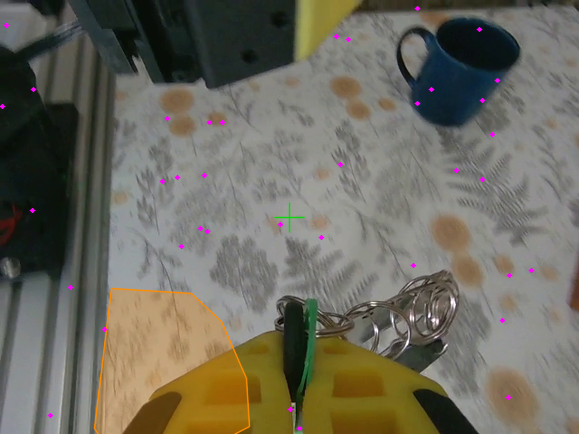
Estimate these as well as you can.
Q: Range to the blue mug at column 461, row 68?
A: 342 mm
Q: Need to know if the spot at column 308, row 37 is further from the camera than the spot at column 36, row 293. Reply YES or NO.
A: NO
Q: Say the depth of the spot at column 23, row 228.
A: 304 mm
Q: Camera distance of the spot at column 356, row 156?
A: 385 mm
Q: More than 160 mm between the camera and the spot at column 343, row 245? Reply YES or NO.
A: YES
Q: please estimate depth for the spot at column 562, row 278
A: 333 mm
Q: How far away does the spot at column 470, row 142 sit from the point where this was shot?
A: 409 mm
